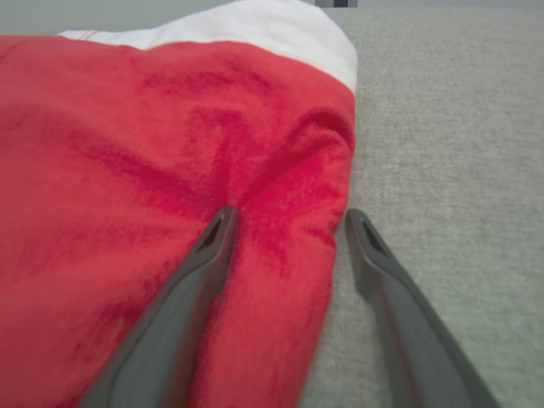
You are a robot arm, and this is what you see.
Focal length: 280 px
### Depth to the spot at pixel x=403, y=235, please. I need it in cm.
8.8

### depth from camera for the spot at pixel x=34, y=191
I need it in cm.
9.2

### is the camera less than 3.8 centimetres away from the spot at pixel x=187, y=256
no

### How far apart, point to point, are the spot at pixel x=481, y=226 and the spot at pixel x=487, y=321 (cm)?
3.1

